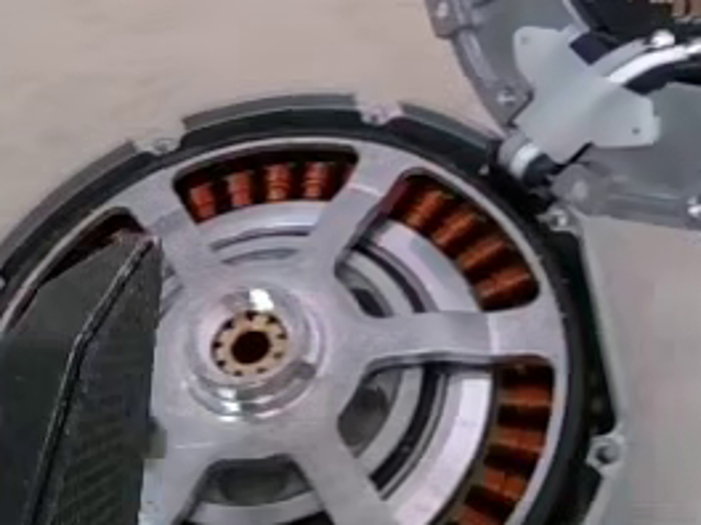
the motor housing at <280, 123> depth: 15.0 centimetres
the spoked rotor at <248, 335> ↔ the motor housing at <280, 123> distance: 3.4 centimetres
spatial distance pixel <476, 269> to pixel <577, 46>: 3.1 centimetres
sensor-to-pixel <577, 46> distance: 12.5 centimetres
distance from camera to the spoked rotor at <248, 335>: 13.3 centimetres
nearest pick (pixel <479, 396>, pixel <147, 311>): Pixel <147, 311>
